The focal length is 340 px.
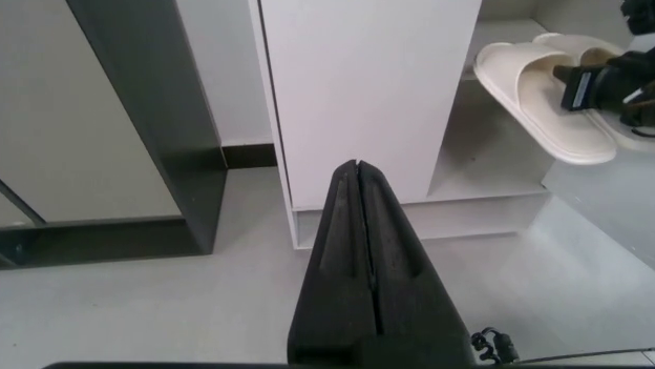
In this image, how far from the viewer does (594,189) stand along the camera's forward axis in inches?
20.11

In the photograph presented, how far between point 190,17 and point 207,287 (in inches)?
18.25

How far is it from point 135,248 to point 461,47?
62.6cm

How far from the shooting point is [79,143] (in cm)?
43.6

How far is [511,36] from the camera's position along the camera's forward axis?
0.557m

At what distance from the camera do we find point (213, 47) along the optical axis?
0.614 m

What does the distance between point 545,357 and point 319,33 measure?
577 mm

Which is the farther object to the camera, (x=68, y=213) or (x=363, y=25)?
(x=68, y=213)

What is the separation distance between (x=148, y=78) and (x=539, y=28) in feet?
2.036

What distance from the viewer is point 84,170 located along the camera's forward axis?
469mm

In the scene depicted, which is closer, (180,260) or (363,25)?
(363,25)

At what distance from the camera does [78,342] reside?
1.787 feet

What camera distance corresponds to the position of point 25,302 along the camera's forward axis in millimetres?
593

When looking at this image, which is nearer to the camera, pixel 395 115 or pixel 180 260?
pixel 395 115

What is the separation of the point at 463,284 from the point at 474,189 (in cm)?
17.0

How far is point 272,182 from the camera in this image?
0.779 metres

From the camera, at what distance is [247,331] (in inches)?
21.65

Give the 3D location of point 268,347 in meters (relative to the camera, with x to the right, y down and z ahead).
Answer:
(-0.092, 0.254, 0.529)

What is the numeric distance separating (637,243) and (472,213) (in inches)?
9.31

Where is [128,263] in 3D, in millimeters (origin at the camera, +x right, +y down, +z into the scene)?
(-373, 148, 640)

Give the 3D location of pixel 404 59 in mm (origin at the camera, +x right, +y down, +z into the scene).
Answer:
(90, -145, 398)
